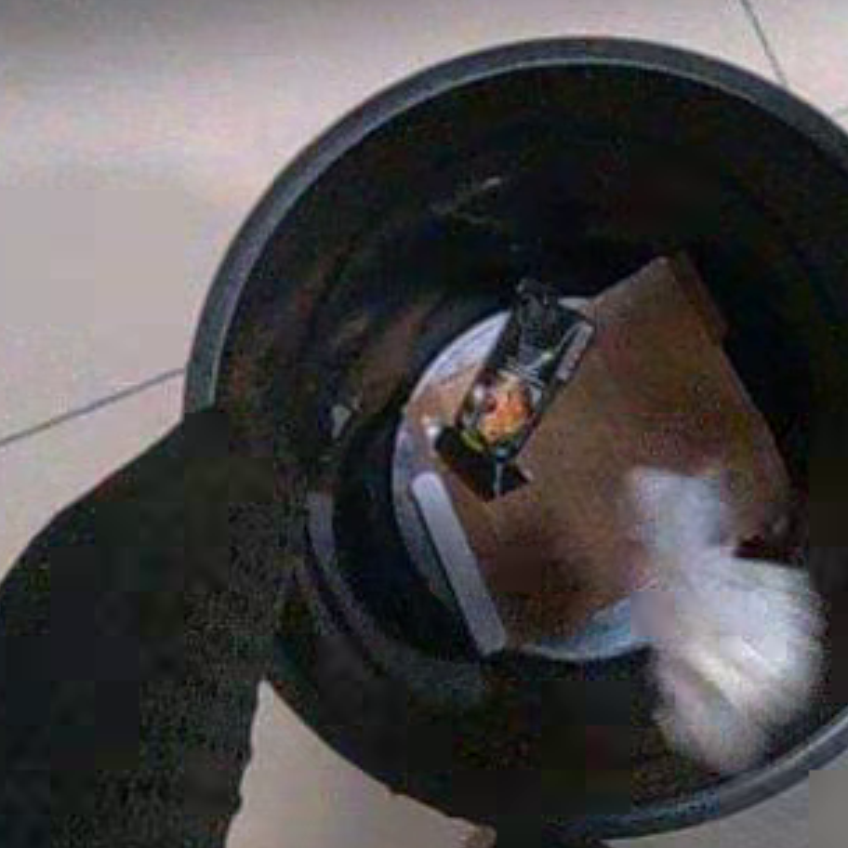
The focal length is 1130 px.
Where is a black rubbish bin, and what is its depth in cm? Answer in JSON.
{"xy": [570, 160], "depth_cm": 42.9}
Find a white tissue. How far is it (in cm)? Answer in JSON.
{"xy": [729, 620], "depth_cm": 51.0}
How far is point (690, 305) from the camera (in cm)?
52.2
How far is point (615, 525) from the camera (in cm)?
54.4
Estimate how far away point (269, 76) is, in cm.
62.1
